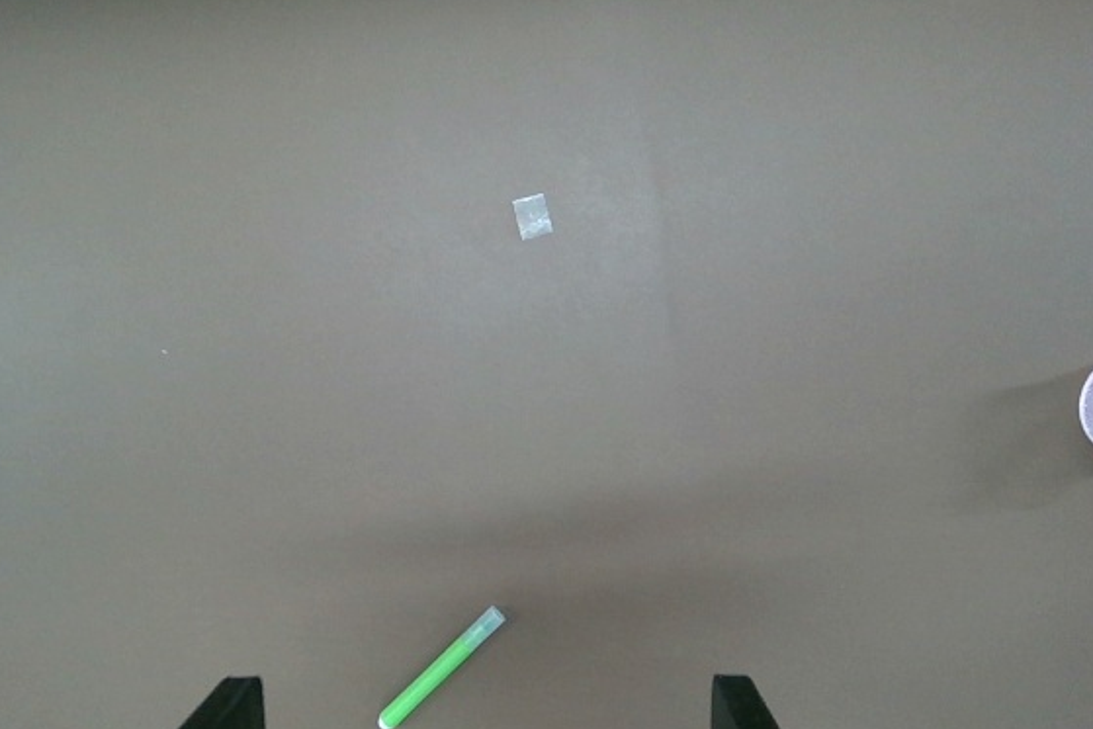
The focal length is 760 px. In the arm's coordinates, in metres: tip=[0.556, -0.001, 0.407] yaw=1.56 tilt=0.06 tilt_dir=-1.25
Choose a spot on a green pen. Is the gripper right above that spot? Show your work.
Green pen: at (450, 659)
Going straight down, the gripper lands at: (558, 427)
Offset right in the picture ≈ -0.085 m
Offset up in the picture ≈ -0.179 m
Picture right, in the arm's axes = (cos(yaw), sin(yaw)) = (cos(1.56), sin(1.56)) = (0.011, 1.000)
Picture up, in the arm's axes = (-sin(yaw), cos(yaw)) = (-1.000, 0.011)
Move = offset right · picture right + offset up · picture up = -0.085 · (0.011, 1.000) + (-0.179) · (-1.000, 0.011) = (0.178, -0.087) m
New position = tip + move = (0.556, -0.001) + (0.178, -0.087) = (0.734, -0.088) m
Length of the move = √(0.178² + (-0.087)²) = 0.198 m
Lined up (within 0.02 m)? 0.198 ≥ 0.02, so no
